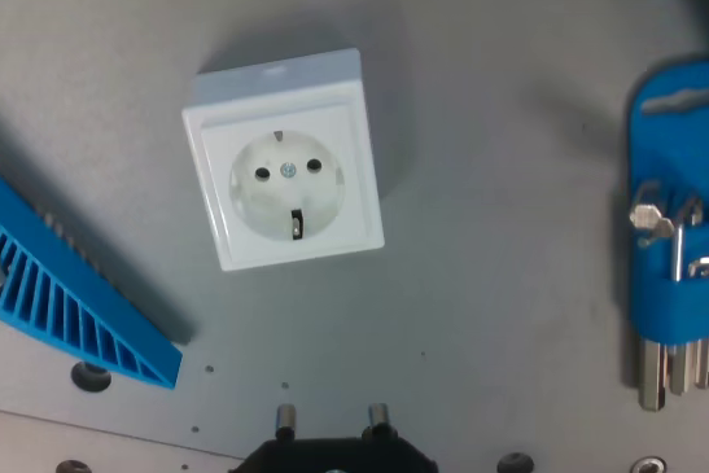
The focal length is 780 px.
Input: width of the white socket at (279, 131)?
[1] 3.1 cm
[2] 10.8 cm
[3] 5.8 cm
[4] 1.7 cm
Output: 3
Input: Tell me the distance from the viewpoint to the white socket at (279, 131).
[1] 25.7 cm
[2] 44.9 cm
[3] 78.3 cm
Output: 1
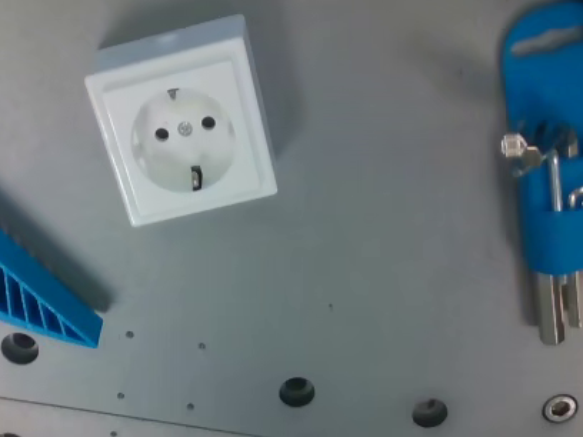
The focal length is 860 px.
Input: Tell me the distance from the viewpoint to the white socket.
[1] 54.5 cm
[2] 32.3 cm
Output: 2
